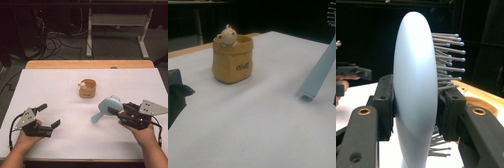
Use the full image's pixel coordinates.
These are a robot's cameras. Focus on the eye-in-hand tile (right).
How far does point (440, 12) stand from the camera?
4.581ft

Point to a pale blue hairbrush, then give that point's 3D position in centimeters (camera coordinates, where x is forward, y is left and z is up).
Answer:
(414,80), at (7.0, 0.3, 0.1)

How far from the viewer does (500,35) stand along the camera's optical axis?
1520 mm

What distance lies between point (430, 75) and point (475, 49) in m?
1.453

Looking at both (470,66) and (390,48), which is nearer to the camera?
(390,48)

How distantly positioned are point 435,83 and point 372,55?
1186 millimetres

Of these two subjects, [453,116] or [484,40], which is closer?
[453,116]

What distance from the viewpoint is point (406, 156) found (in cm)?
8.9

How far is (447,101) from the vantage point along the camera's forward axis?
0.084 metres

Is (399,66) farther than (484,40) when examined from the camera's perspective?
No

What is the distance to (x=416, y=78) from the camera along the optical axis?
0.069 metres

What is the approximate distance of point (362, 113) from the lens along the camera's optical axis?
0.070 metres

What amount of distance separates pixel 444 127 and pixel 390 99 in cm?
3.3

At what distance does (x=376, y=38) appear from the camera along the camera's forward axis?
3.764ft

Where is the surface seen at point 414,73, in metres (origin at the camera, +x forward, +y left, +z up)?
(0.070, 0.003, 0.005)

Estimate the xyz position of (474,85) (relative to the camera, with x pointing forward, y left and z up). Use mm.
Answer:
(1514, -506, -10)

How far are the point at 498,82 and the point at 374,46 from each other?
4.358 feet

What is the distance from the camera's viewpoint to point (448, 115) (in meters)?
0.083
